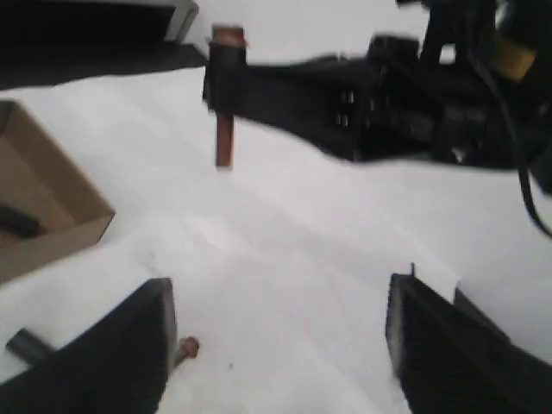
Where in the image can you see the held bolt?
(225, 129)

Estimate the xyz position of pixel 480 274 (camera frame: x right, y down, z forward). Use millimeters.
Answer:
(320, 135, 674)

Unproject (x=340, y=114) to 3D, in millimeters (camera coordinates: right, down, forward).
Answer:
(30, -36, 204)

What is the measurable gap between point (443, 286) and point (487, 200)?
5.99 inches

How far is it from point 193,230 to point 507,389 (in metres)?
0.409

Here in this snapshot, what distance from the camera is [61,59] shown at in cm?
53.7

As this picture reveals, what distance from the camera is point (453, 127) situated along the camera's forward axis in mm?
195

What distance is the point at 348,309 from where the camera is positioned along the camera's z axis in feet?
1.686

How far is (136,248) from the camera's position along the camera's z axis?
1.314 ft

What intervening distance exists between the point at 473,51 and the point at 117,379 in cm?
20.3

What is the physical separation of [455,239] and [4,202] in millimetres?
602

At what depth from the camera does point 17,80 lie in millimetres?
466

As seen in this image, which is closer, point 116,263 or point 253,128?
point 116,263

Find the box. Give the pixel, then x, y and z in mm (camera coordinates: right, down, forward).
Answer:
(52, 203), at (-198, 13, 379)

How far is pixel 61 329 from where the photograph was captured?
31.6cm

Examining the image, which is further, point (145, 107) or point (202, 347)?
point (145, 107)

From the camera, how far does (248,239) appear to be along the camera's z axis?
0.495 metres

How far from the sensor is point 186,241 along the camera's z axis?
0.441 m

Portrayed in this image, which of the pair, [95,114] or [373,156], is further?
[95,114]
